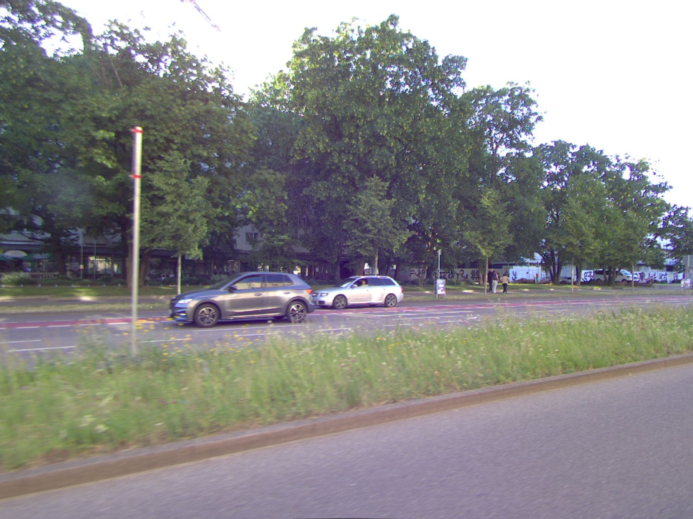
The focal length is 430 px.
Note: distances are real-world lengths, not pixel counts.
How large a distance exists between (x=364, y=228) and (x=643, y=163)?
141ft

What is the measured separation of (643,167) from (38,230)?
2509 inches

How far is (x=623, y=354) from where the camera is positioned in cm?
654

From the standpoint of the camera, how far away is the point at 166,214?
60.8ft

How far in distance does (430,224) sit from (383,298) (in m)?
16.4

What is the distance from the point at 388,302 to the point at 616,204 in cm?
3972

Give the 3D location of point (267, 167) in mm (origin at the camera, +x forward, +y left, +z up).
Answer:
(25992, 4827, 5363)

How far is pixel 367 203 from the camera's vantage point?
80.9 feet

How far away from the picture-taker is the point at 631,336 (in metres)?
7.48

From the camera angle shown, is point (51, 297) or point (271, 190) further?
point (271, 190)

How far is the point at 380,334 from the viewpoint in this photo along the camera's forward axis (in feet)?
22.4

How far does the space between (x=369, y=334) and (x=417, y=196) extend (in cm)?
2327

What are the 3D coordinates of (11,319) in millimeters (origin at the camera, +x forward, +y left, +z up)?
(12111, 9483, -1630)

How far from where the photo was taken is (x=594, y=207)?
45688 millimetres

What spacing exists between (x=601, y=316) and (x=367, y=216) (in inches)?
600

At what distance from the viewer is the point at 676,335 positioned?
795cm

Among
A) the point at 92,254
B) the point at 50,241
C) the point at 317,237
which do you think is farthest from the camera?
the point at 92,254

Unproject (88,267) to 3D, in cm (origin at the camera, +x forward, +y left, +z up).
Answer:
(5471, 3304, -95)

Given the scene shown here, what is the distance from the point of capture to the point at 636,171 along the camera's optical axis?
4607 cm

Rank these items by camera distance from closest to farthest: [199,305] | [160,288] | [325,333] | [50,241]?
[325,333] → [199,305] → [160,288] → [50,241]

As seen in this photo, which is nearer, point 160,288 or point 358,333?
point 358,333

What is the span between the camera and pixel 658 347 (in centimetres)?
714

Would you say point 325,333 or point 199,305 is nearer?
point 325,333
